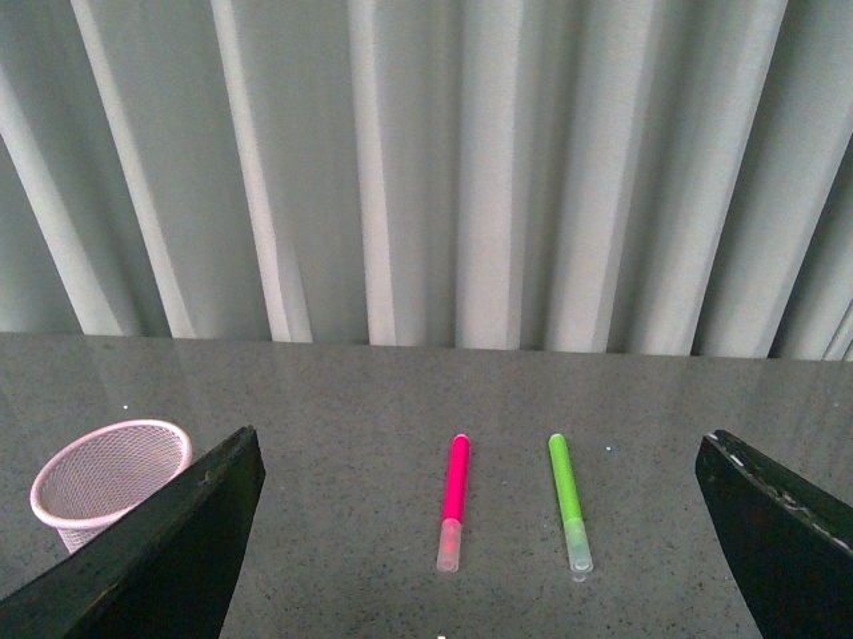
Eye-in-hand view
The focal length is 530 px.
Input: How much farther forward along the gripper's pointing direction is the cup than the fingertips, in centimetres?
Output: 18.1
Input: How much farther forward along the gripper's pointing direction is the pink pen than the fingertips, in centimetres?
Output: 22.0
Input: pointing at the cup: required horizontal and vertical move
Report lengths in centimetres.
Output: left 22.6, down 20.2
